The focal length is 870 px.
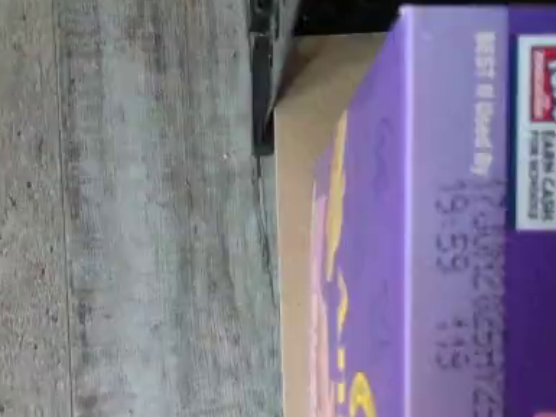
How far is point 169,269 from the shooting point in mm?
382

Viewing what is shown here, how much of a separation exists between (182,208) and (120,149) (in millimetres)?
38

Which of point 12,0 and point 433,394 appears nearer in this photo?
point 433,394

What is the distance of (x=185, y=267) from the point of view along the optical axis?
382 millimetres

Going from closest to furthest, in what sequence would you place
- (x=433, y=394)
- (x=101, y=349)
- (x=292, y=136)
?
(x=433, y=394)
(x=292, y=136)
(x=101, y=349)

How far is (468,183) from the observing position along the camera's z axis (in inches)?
4.48

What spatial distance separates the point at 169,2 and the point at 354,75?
0.114 m

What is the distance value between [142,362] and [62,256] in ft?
0.192

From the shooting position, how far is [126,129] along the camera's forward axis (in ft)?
1.264

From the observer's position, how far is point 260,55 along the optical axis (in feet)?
1.244

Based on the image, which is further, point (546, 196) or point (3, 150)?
point (3, 150)

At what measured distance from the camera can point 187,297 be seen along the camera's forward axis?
1.250ft

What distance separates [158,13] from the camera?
0.391 meters

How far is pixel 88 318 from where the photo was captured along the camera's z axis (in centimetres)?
37.7

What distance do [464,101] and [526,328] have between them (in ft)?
0.098

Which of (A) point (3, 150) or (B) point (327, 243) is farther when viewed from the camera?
(A) point (3, 150)

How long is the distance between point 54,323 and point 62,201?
0.178 ft

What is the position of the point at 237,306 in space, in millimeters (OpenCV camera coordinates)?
(-18, 43, 383)

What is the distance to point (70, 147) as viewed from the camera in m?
0.383

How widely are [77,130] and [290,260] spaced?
13.0 centimetres

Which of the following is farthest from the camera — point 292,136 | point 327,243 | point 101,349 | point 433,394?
point 101,349

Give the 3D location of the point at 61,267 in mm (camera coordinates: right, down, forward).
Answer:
(-95, 26, 378)

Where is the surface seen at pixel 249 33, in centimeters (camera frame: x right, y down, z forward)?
(-1.3, -7.7, 39.4)
